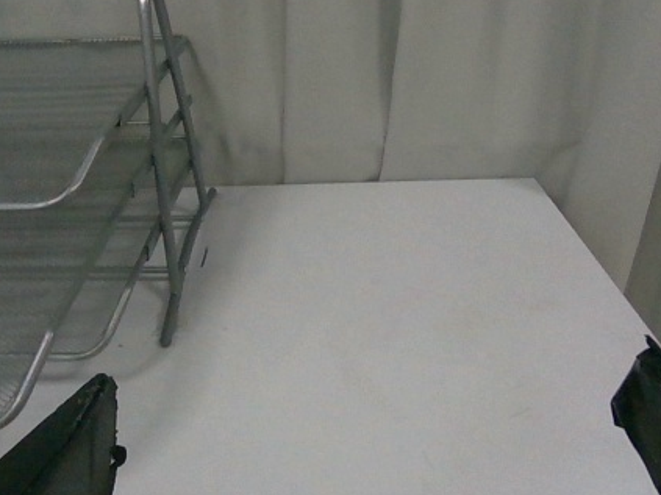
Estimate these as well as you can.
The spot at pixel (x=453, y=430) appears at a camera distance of 0.430m.
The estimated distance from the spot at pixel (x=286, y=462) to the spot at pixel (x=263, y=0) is 0.446m.
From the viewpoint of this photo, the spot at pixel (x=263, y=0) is 0.619m away.
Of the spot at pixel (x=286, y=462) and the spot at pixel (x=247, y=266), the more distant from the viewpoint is the spot at pixel (x=247, y=266).
